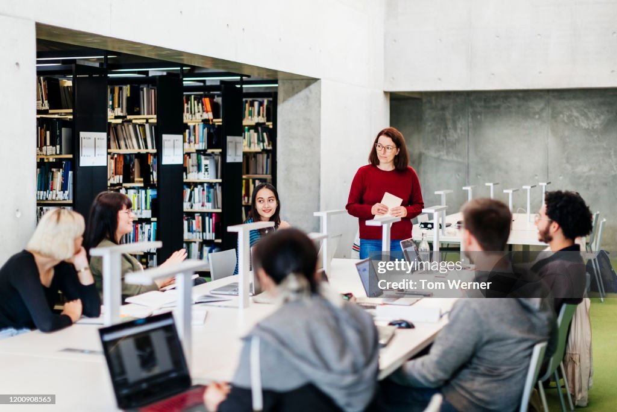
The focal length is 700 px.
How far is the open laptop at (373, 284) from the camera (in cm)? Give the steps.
Endpoints: (355, 263), (411, 305)
Real span: about 37.8 cm
Span in pixels = sqrt((411 - 355)^2 + (305 - 263)^2) = 70 px
Depth = focal length * real span / span in pixels = 700 * 37.8 / 70 = 378.0 cm
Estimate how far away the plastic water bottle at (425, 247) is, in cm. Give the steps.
Endpoints: (421, 231), (426, 261)
Real span: about 20.2 cm
Span in pixels = sqrt((426 - 421)^2 + (261 - 231)^2) = 30 px
Depth = focal length * real span / span in pixels = 700 * 20.2 / 30 = 471.3 cm
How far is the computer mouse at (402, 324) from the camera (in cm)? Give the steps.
Endpoints: (387, 324), (414, 326)
Real span: about 12.4 cm
Span in pixels = sqrt((414 - 387)^2 + (326 - 324)^2) = 27 px
Depth = focal length * real span / span in pixels = 700 * 12.4 / 27 = 321.5 cm
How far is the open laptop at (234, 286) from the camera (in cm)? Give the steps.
Endpoints: (210, 293), (254, 273)
Real span: about 27.2 cm
Span in pixels = sqrt((254 - 210)^2 + (293 - 273)^2) = 48 px
Depth = focal length * real span / span in pixels = 700 * 27.2 / 48 = 396.7 cm
